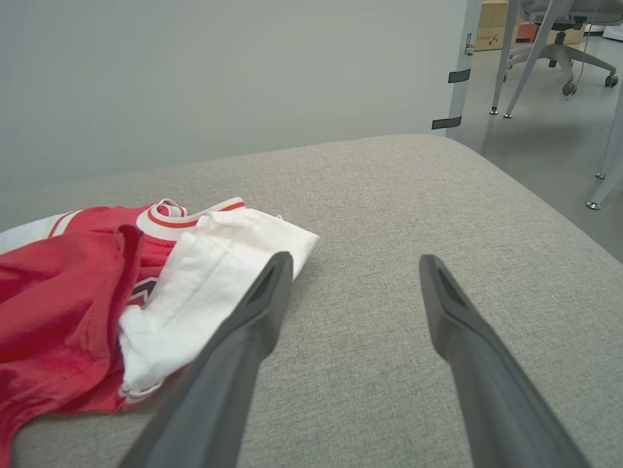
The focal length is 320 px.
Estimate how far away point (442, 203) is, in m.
0.317
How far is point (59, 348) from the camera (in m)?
0.166
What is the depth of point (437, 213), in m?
0.303
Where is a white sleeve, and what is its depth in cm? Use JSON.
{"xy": [28, 233], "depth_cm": 26.1}
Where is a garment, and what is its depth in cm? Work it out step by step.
Pixel: (222, 254)
Opposite edges: (122, 350), (282, 219)
Size in pixels = sqrt((282 - 122)**2 + (350 - 219)**2) = 207 px
Physical size ~ 11.6 cm
Depth = focal length * physical size / size in pixels = 320 * 11.6 / 207 = 17.9 cm
